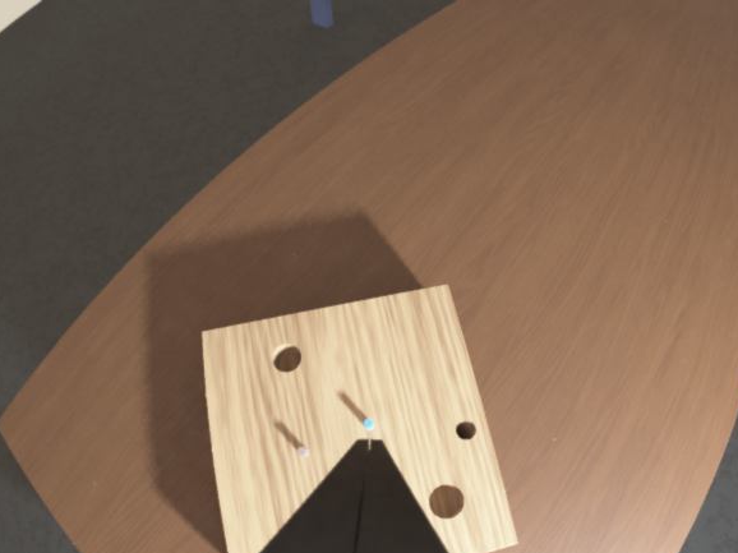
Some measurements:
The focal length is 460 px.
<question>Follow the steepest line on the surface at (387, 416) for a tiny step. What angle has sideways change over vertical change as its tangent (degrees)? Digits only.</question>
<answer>90</answer>
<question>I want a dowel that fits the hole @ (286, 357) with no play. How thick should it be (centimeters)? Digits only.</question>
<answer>2.1</answer>
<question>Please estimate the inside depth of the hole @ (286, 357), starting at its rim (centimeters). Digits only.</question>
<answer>2.1</answer>
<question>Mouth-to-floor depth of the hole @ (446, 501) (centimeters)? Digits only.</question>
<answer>1.6</answer>
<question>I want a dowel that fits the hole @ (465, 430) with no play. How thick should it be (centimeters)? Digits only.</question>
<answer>1.4</answer>
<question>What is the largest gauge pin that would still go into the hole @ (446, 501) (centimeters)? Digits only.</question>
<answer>2.3</answer>
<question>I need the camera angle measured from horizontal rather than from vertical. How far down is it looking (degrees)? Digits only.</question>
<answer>62</answer>
